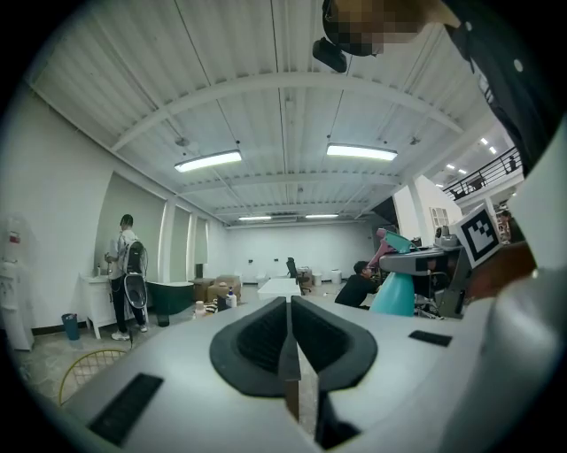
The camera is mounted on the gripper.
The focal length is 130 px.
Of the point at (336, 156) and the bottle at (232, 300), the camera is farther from the point at (336, 156).
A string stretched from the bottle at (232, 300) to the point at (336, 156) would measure 2.60 m.
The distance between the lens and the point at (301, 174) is 2.73 m.
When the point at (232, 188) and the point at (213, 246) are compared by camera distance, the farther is the point at (213, 246).
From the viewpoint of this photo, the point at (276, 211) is 4.40 m away.
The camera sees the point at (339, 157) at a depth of 2.20 m.
